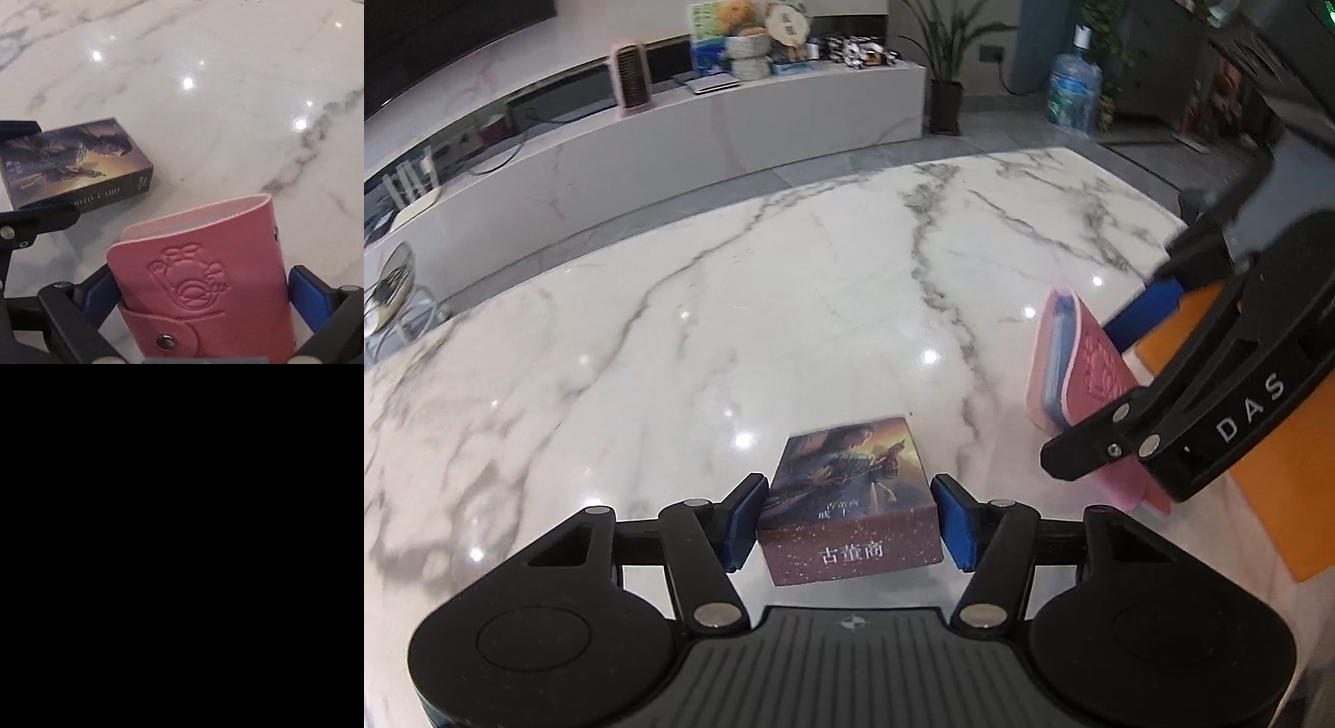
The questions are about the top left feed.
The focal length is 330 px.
1. What is the depth value of point <201, 240> (m)?
0.112 m
2. the depth at the pink card wallet at pixel <208, 283> (m)?
0.115 m
3. Which one is more in the foreground, point <359, 304> or point <97, 123>?
point <359, 304>
4. Looking from the camera, how much further away is point <121, 62> than point <65, 338> (m)?
0.214 m
5. Give me the range from the camera to point <53, 25>. Give it in m.
0.319 m
